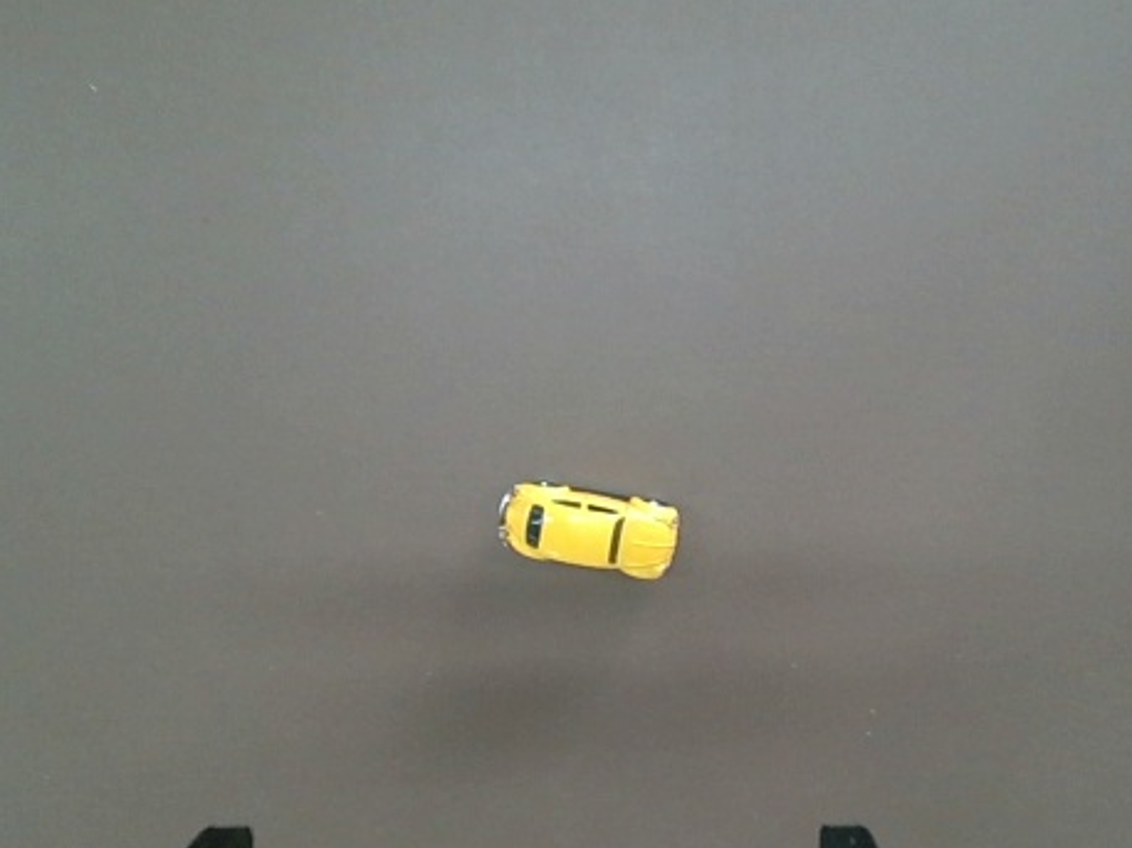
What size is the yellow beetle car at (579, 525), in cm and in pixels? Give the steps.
Actual span ≈ 11.0 cm
Endpoints: (499, 511), (676, 544)
Span in pixels = √((676 - 499)² + (544 - 511)²) = 180 px
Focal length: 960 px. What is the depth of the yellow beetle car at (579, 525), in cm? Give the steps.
Depth = focal length × actual span / span in pixels = 960 × 11.0 / 180 = 58.7 cm
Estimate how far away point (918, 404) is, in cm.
59.1
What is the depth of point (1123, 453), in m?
0.594
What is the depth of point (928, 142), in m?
0.564
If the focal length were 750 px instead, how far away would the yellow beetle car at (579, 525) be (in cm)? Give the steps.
Depth = focal length × actual span / span in pixels = 750 × 11.0 / 180 = 45.8 cm
